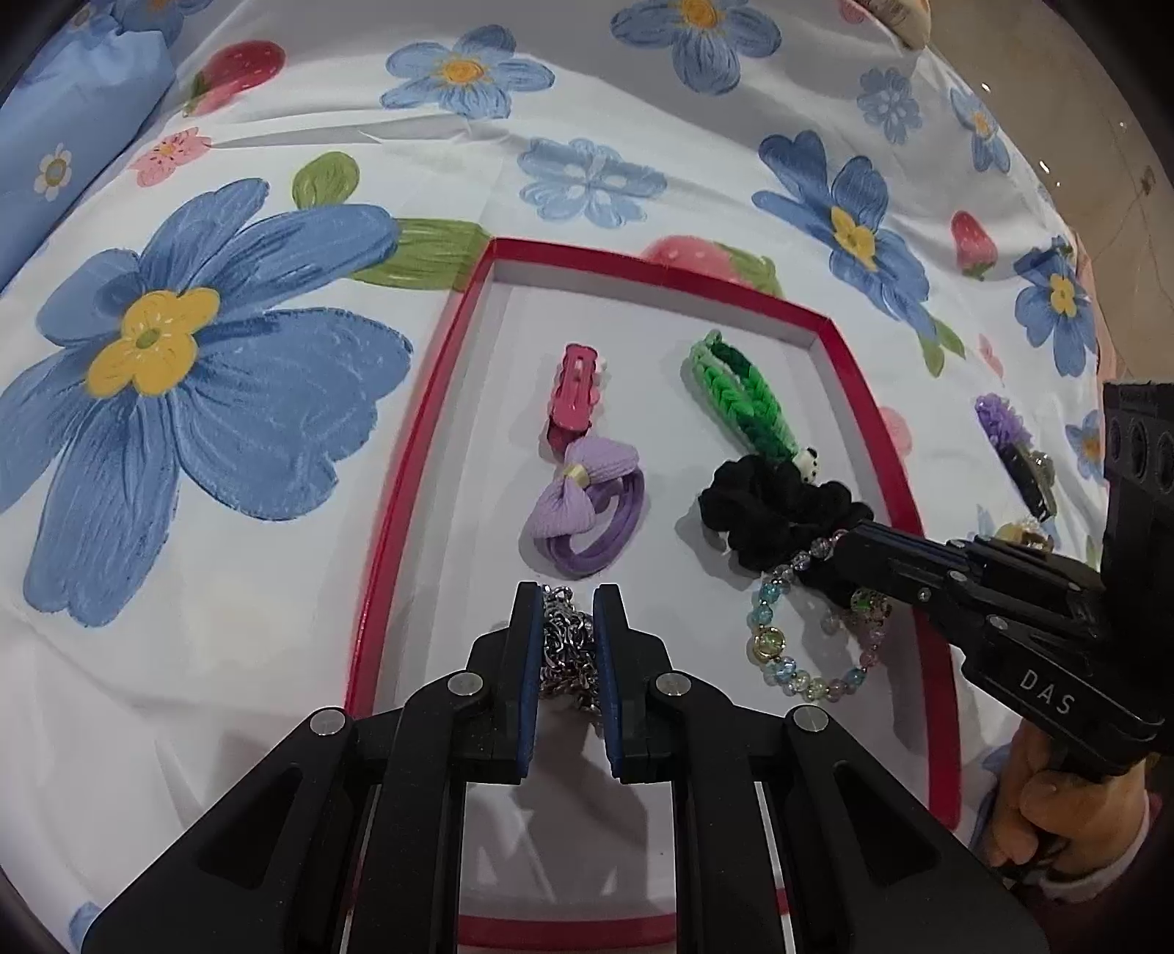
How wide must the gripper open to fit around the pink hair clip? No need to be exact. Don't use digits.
two centimetres

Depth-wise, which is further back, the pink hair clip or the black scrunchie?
the pink hair clip

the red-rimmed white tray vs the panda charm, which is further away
the panda charm

